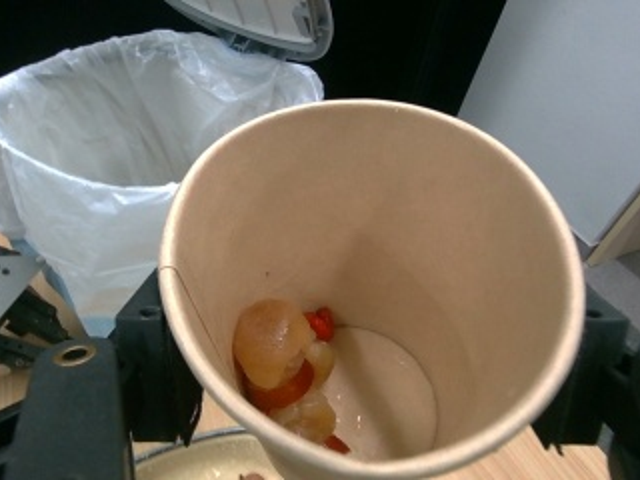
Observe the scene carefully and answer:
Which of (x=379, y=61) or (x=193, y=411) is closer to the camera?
(x=193, y=411)

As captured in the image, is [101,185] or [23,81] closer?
[101,185]

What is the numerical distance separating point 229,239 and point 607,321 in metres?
0.074

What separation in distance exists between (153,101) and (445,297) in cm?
35.6

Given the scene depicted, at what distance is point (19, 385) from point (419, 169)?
0.431 meters

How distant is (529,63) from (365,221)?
1.649m

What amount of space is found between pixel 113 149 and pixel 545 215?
1.305ft

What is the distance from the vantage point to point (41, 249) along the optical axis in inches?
10.22

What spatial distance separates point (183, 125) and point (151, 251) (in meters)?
0.207

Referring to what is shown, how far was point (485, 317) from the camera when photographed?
100 mm

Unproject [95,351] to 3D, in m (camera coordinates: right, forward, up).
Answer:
(-0.034, 0.064, -0.017)

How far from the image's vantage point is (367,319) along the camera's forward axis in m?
0.166

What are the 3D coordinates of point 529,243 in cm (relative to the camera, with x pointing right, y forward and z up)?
(4.0, 8.4, -0.1)

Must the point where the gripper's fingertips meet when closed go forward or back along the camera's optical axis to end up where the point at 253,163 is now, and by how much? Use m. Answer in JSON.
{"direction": "back", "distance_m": 0.017}

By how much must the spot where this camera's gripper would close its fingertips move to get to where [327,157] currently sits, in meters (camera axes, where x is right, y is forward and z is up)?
(-0.004, -0.004, 0.029)

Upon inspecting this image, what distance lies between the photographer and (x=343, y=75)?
162.8 centimetres

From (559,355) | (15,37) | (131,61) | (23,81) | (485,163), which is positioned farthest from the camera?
(15,37)

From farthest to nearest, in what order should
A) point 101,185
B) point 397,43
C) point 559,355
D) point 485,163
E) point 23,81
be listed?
point 397,43 > point 23,81 > point 101,185 > point 485,163 > point 559,355

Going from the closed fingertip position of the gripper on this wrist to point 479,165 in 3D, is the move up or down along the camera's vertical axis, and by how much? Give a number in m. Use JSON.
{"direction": "up", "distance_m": 0.024}

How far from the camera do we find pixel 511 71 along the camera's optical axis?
1.566m

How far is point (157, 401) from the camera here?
75 mm

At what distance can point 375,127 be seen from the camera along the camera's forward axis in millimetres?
100

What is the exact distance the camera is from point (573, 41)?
135.1 centimetres

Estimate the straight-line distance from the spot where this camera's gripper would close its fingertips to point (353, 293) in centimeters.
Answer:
5.0

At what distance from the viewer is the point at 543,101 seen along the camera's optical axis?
4.895 ft

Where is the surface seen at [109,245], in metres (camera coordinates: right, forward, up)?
(-0.117, 0.236, -0.003)

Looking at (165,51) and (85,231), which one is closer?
(85,231)
